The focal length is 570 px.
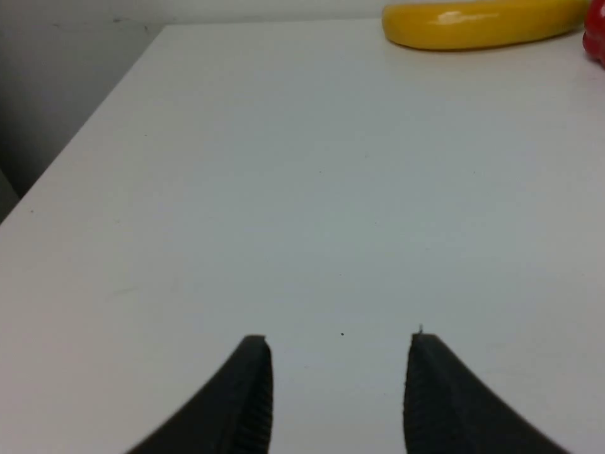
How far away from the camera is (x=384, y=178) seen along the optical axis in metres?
0.36

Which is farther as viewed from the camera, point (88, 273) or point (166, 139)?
point (166, 139)

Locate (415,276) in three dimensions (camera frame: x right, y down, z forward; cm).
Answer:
(6.0, 2.6, 29.9)

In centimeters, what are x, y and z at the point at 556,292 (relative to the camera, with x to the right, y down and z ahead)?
(12.7, 3.3, 28.0)

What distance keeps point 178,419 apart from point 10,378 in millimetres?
239

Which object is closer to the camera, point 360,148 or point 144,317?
point 144,317

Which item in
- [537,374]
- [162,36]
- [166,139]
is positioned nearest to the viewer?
[537,374]

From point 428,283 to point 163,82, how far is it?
30.4 cm

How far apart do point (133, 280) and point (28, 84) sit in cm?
44.4

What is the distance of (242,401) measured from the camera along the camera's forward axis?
88mm

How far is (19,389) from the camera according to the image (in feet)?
0.91

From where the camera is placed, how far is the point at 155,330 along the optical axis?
293 millimetres

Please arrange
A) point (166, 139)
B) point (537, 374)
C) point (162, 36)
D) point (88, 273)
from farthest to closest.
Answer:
point (162, 36), point (166, 139), point (88, 273), point (537, 374)

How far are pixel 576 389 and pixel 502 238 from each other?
9.5 cm

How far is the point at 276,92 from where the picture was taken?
0.45 metres

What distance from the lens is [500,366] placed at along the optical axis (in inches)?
10.01

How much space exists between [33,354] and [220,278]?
99 mm

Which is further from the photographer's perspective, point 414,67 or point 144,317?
point 414,67

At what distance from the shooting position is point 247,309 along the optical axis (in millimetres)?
296

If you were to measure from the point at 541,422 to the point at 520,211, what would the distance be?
131 mm

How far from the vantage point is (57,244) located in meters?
0.35

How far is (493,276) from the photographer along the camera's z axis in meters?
0.29

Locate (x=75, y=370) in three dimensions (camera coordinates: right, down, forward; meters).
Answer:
(-0.110, 0.070, 0.282)
